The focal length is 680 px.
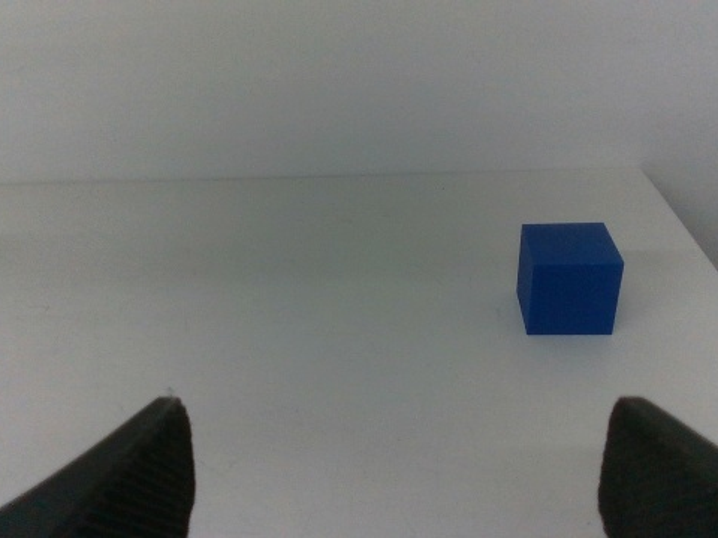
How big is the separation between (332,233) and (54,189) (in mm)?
283

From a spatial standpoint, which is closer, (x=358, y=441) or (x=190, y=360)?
(x=358, y=441)

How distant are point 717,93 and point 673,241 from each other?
16.3cm

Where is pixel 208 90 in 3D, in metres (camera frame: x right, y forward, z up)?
(-0.135, 0.612, 0.161)

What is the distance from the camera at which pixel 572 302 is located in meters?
0.400

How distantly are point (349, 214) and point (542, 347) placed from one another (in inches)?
8.75

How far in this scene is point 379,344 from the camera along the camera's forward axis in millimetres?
420

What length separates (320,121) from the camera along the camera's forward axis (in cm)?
62.1

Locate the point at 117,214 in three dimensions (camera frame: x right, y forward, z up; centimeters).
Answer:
(-20.8, 58.6, 4.7)

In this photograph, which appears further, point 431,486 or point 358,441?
point 358,441

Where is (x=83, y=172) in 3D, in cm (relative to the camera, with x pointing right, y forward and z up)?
(-26.8, 66.2, 9.4)

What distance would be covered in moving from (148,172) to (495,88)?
1.103ft

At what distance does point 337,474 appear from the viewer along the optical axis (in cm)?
33.4

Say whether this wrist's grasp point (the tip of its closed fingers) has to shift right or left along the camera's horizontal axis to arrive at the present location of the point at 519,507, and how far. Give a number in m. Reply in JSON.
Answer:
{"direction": "right", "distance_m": 0.066}

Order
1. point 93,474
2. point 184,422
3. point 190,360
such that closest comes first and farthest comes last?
point 93,474 < point 184,422 < point 190,360

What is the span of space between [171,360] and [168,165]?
0.293 meters

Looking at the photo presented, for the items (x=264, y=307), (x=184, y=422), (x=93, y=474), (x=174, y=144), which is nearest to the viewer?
(x=93, y=474)

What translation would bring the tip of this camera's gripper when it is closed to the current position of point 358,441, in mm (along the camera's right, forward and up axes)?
(-8, 233, -58)

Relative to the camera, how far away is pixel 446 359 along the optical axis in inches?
15.98

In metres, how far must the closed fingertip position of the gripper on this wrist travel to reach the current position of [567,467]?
0.239

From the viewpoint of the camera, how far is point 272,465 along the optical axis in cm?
34.2

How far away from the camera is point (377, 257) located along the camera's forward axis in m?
0.510

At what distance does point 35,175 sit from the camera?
667 mm

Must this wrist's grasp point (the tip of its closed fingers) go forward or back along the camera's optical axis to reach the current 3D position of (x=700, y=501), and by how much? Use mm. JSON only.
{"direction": "back", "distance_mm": 31}

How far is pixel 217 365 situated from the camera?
40.9cm

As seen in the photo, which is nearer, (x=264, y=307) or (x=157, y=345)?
(x=157, y=345)

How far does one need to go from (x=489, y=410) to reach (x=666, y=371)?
10.6 centimetres
